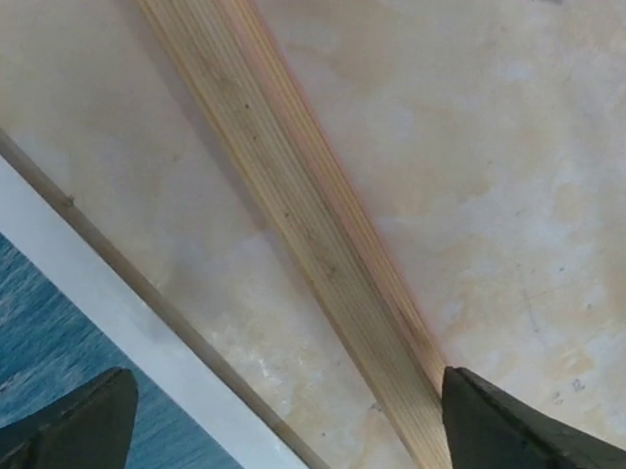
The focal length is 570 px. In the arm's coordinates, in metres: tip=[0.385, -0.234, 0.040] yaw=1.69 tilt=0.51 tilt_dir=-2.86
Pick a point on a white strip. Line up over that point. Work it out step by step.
White strip: at (271, 460)
Where the gripper would land: (292, 342)
Gap right in the picture ≈ -0.007 m
Gap up in the picture ≈ -0.042 m
Picture right, in the arm's axes = (cos(yaw), sin(yaw)) = (cos(1.69), sin(1.69)) = (-0.119, 0.993)
Picture up, in the arm's axes = (-sin(yaw), cos(yaw)) = (-0.993, -0.119)
Move = gap right × picture right + gap up × picture up = -0.007 × (-0.119, 0.993) + (-0.042) × (-0.993, -0.119) = (0.043, -0.002) m
Target = tip + move = (0.385, -0.234) + (0.043, -0.002) = (0.428, -0.236) m
Distance to move = √(0.043² + (-0.002)²) = 0.043 m
Lined up already (within 0.02 m)? 0.043 ≥ 0.02, so no
